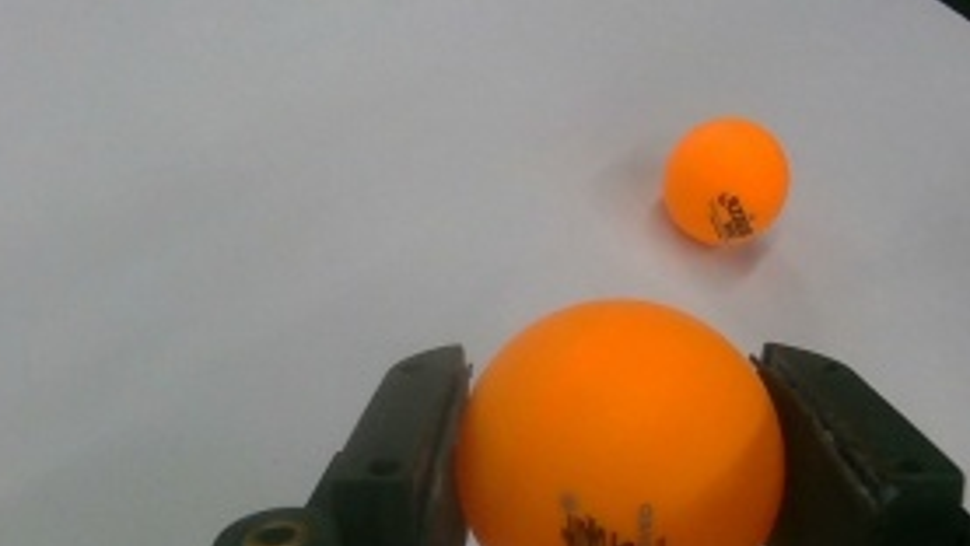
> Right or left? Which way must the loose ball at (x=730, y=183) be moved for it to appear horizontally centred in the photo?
left
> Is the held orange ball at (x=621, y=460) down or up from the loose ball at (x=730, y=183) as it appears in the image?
down
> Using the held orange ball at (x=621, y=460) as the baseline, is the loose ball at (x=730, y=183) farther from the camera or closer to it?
farther
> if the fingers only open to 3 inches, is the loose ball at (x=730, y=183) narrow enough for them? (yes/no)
Yes.
